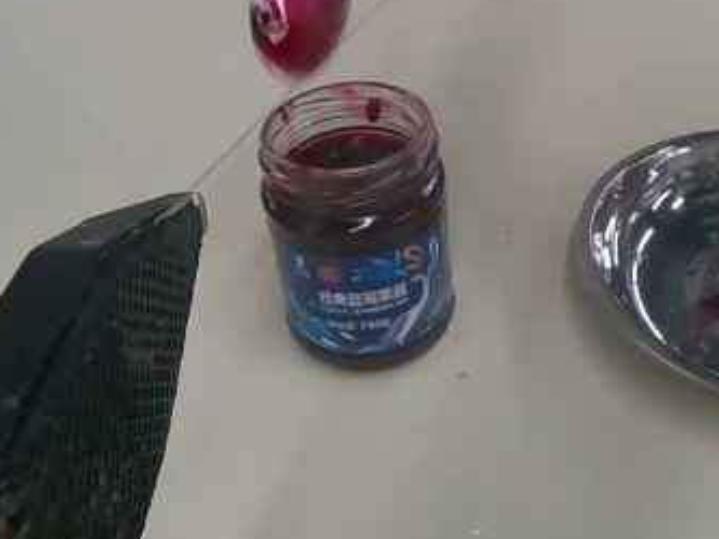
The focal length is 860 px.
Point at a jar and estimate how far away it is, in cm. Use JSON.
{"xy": [353, 192], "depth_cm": 24.3}
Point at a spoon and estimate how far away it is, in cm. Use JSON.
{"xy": [301, 1], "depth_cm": 25.6}
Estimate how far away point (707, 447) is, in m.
0.248
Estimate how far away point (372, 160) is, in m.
0.262
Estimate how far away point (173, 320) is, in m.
0.089
